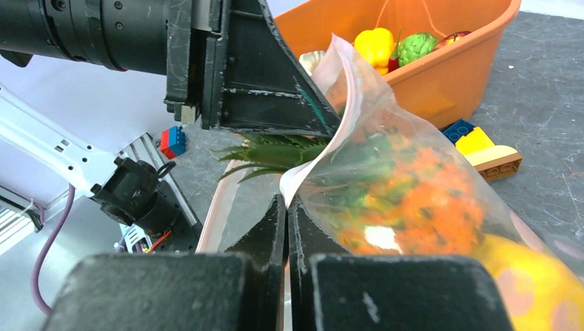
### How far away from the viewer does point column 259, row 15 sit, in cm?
around 15 cm

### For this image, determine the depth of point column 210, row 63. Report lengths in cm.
around 15 cm

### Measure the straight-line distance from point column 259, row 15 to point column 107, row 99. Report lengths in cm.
around 65 cm

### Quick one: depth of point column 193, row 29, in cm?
around 14 cm

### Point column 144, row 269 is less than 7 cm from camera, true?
yes

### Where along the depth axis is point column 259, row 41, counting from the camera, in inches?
around 6 in

